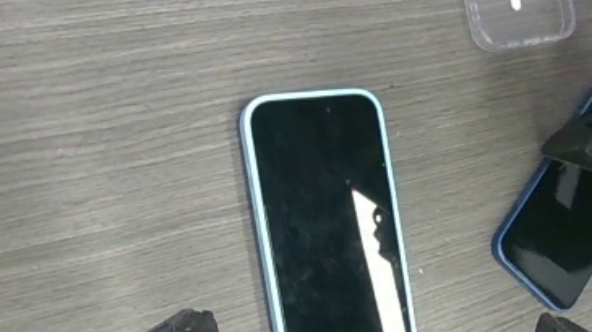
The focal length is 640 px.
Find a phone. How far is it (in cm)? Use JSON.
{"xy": [317, 159], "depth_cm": 32.3}
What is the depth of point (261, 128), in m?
0.31
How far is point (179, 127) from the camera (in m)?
0.30
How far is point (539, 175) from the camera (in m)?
0.39
